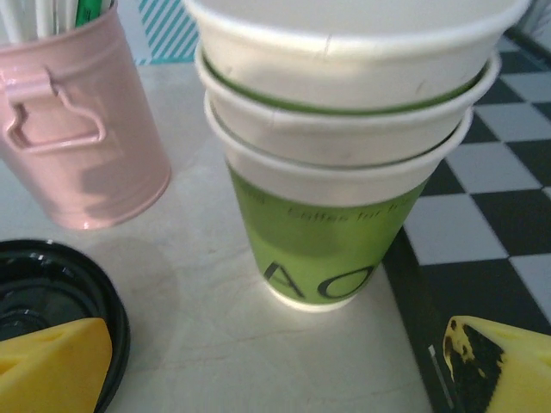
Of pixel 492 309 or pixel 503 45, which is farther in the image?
pixel 503 45

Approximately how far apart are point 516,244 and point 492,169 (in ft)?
0.174

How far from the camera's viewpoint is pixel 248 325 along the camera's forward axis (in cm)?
17.4

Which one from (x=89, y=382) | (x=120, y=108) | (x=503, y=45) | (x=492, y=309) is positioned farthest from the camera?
(x=503, y=45)

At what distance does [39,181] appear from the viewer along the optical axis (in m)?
0.191

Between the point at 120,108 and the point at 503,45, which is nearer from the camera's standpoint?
the point at 120,108

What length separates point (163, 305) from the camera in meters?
0.183

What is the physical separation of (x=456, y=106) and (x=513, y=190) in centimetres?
13.2

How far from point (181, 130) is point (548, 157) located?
26.2 centimetres

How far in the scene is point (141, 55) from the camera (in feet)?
1.350

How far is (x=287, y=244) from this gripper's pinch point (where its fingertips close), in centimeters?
4.1

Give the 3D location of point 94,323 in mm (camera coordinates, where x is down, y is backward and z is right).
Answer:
(30, -87, -46)

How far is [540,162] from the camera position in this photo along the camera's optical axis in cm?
19.1

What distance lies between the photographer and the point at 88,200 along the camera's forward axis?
8.05 inches

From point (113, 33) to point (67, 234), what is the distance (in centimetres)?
12.8

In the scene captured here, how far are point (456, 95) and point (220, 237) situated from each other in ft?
0.525

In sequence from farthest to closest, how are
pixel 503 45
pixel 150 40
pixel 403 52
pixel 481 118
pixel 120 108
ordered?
1. pixel 150 40
2. pixel 503 45
3. pixel 481 118
4. pixel 120 108
5. pixel 403 52

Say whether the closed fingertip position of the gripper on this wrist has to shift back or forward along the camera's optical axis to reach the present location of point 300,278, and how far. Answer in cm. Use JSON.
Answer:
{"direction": "forward", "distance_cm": 5.4}

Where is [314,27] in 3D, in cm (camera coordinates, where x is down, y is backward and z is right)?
(-3.6, -6.7, 0.9)

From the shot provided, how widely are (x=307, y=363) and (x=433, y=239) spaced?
8.4 centimetres

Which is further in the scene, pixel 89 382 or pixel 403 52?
pixel 89 382

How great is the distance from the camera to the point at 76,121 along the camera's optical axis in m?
0.167

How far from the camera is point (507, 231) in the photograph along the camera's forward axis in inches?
6.27

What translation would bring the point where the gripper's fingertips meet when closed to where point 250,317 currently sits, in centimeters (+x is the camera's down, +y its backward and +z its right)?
(2.2, -8.5, -1.3)

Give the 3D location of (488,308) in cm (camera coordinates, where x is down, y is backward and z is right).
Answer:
(4.0, -13.5, 8.7)

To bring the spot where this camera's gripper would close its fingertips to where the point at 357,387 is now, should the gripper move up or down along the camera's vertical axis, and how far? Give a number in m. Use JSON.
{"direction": "down", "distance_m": 0.047}

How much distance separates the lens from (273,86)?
2.99 inches
